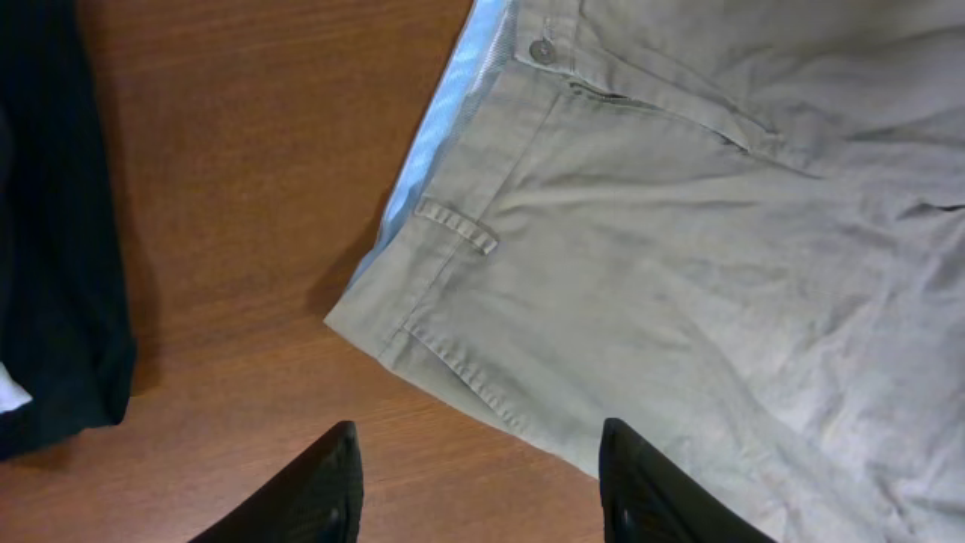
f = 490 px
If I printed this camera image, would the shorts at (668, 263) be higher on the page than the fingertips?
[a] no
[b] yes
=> b
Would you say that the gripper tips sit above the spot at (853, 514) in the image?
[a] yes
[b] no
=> a
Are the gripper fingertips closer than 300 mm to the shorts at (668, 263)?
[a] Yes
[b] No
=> a
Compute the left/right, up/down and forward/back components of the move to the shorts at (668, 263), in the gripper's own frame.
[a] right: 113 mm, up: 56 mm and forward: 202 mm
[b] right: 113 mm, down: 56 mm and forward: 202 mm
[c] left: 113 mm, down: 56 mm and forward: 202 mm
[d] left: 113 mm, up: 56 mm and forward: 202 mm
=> b
